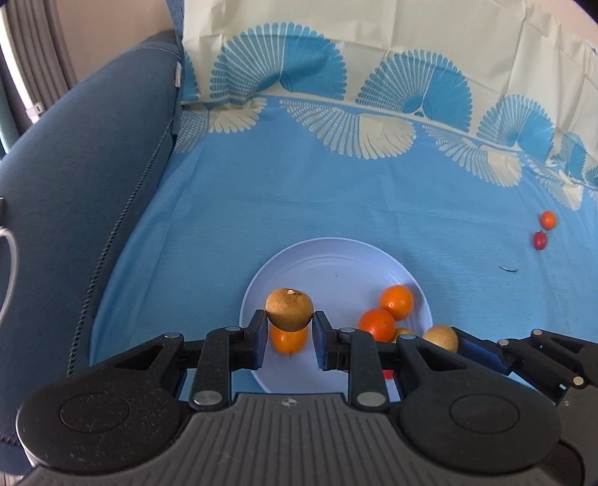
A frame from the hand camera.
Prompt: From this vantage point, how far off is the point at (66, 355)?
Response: Approximately 18.9cm

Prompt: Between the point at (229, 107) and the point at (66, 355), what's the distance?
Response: Approximately 46.9cm

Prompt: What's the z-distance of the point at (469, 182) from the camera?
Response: Approximately 41.9cm

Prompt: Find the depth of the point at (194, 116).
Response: Approximately 45.7cm

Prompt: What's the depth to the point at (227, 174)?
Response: Approximately 38.3cm

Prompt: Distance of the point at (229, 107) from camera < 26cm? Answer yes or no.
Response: No

